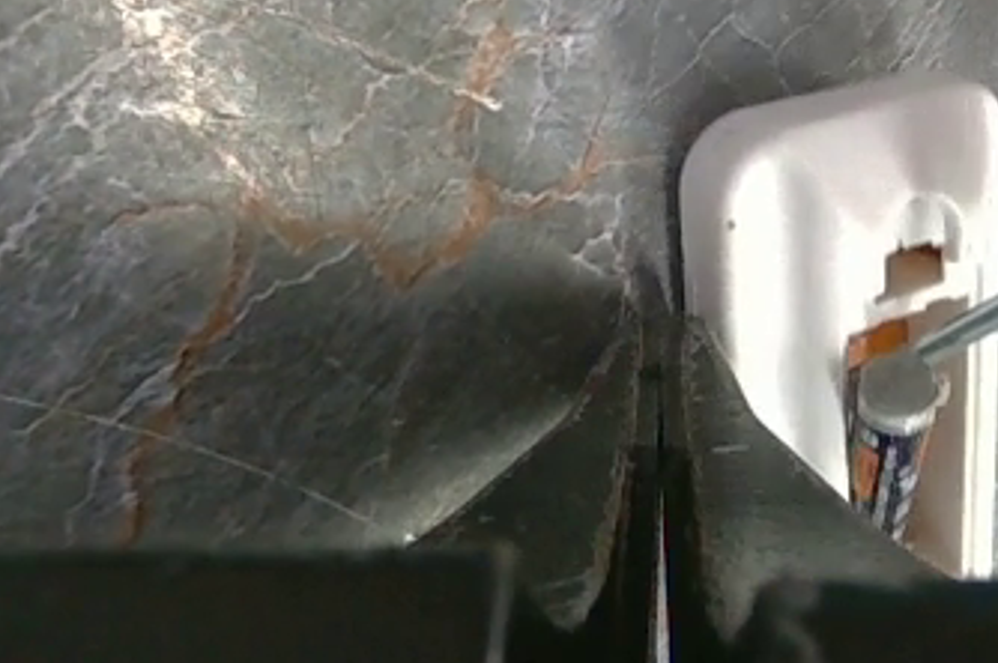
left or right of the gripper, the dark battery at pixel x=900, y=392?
right
